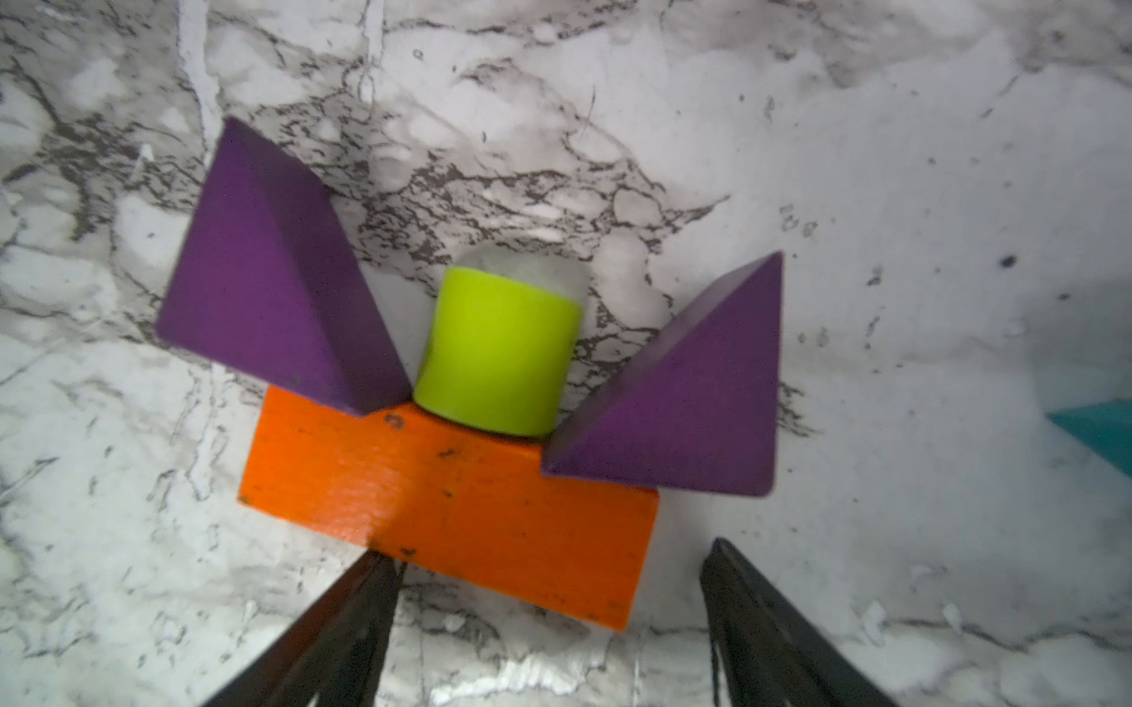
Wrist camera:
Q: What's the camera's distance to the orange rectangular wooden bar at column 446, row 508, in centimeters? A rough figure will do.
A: Roughly 9 cm
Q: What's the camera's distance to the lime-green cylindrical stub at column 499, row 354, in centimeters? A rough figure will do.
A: Roughly 8 cm
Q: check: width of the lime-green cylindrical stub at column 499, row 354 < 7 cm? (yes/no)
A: Yes
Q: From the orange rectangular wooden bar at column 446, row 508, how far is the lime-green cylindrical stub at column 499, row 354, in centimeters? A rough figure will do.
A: Roughly 3 cm
